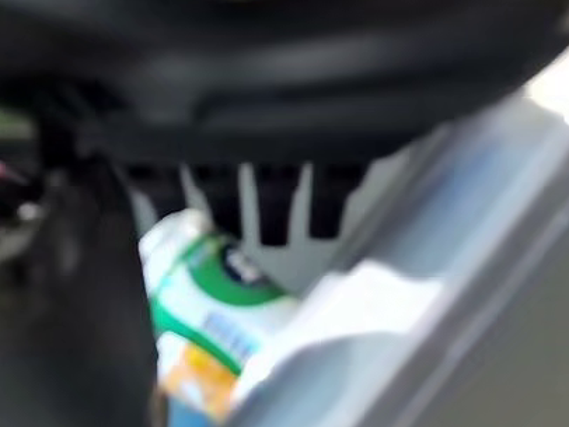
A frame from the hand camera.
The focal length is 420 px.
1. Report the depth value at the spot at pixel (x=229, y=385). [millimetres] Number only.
119
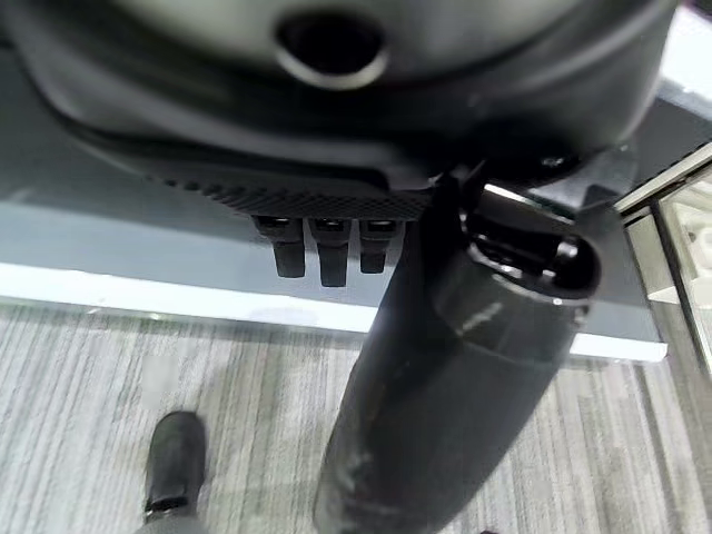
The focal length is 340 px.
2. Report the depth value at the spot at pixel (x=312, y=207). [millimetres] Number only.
75
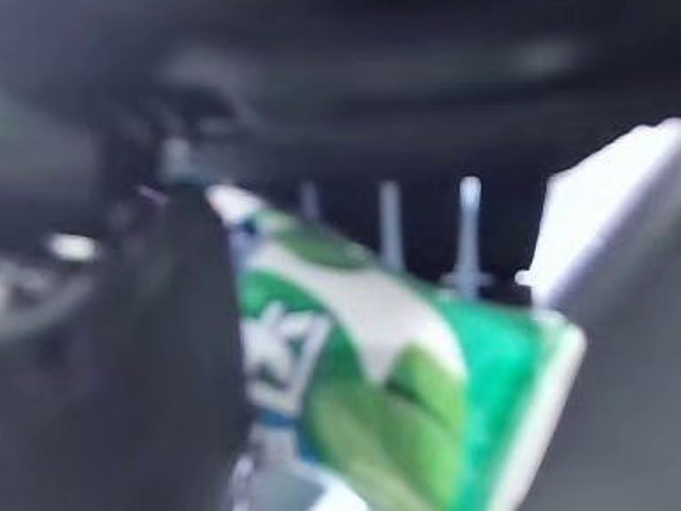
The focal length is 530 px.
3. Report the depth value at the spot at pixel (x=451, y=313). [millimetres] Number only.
90
